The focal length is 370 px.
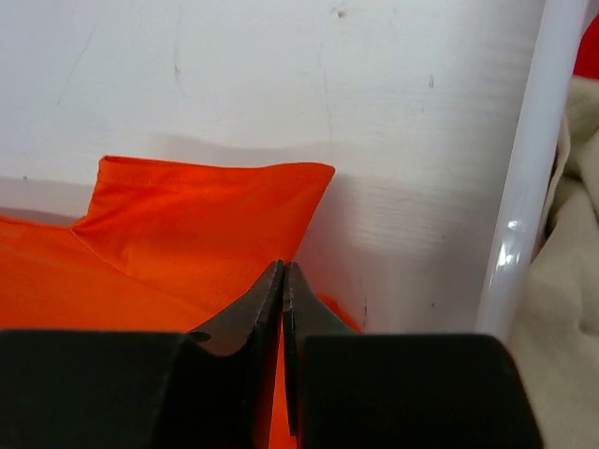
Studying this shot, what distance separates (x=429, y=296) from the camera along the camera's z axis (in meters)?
0.242

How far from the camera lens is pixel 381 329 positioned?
0.818 feet

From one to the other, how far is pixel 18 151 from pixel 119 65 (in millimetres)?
128

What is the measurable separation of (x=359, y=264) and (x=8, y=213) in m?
0.321

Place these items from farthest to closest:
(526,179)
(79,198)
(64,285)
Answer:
(79,198) > (64,285) > (526,179)

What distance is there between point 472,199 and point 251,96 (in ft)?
0.567

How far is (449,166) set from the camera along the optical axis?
0.785 ft

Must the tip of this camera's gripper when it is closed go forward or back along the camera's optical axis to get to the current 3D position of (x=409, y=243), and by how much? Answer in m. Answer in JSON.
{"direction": "forward", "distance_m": 0.096}

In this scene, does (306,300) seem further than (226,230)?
No

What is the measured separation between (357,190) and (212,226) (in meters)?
0.101

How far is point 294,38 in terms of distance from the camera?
0.267 metres

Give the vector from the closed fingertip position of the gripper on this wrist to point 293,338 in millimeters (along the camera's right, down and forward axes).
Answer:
(5, 6, -72)

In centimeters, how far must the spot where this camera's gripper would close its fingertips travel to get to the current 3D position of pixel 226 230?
9.4

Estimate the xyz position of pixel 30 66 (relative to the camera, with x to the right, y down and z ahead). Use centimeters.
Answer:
(-24.4, -14.8, 32.8)

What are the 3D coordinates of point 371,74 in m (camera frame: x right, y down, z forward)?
(0.049, -0.108, 0.253)

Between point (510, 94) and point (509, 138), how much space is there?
0.092 feet

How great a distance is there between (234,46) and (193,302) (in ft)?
0.635

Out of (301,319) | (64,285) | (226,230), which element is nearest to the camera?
(301,319)

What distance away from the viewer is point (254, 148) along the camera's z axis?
274 millimetres

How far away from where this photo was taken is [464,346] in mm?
34

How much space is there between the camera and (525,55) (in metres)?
0.228

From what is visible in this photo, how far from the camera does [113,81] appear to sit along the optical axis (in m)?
0.306

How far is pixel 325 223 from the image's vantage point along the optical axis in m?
0.260

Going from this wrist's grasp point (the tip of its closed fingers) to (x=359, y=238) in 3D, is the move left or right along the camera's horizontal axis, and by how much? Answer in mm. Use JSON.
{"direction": "right", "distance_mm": 48}

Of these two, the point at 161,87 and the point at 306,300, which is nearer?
the point at 306,300

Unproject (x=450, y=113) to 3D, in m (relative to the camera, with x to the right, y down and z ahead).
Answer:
(0.099, -0.077, 0.239)
